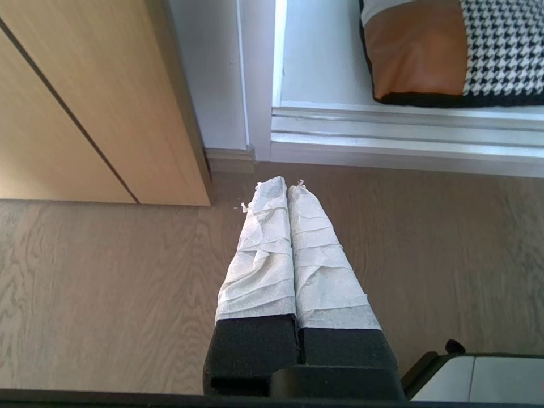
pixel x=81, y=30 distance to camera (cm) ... 36
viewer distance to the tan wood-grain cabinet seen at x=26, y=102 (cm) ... 46
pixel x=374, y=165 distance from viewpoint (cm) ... 85
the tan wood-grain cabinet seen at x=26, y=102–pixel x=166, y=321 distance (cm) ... 45
